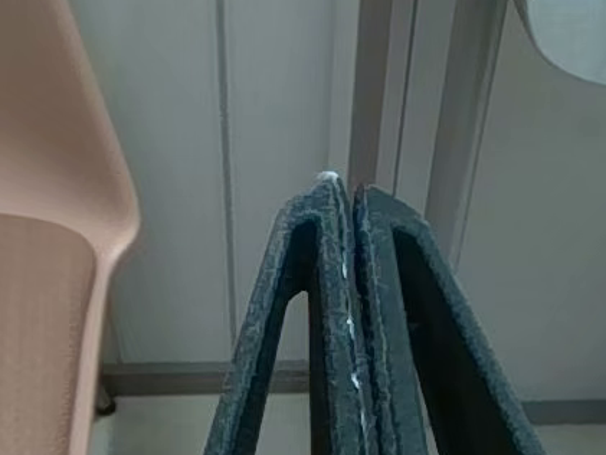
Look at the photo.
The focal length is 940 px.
Judging from the image, how far is the surface at 125,376 from the surface at 579,308? Answer: 51.2 cm
Judging from the image, how far is the surface at 491,246 from the surface at 231,177? Answer: 24.9 cm
Judging from the image, how far is the surface at 207,349 from the surface at 494,293? Answer: 34.5 cm
The surface at 494,293: less than 50 cm from camera? Answer: No
What's the range from the camera to the surface at 231,177? Answer: 88.3 cm
